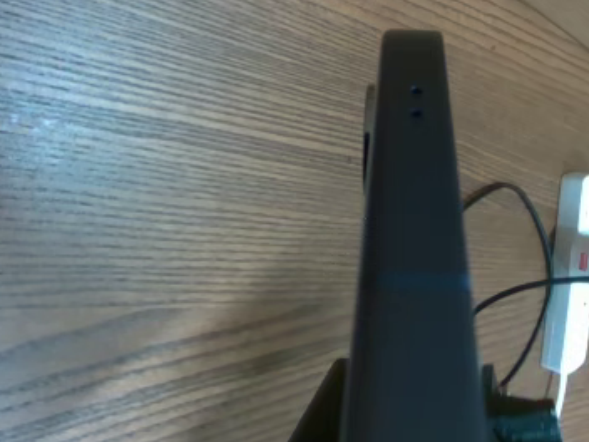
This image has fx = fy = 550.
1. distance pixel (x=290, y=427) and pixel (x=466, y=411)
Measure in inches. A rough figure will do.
About 12 in.
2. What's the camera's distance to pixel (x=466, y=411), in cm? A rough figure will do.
Looks like 6 cm.
